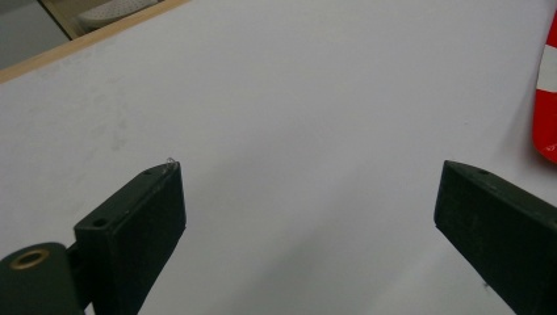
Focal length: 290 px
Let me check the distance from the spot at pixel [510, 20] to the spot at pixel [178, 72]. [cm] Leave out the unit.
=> 29.7
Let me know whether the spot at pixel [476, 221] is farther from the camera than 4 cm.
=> yes
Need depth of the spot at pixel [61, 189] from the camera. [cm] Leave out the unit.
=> 20.3
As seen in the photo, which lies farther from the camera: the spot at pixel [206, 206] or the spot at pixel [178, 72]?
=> spot at pixel [178, 72]
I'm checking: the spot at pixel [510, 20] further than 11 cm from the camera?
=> yes
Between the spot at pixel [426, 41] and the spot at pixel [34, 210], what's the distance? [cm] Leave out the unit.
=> 32.8
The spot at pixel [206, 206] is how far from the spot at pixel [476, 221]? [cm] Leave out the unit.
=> 14.1
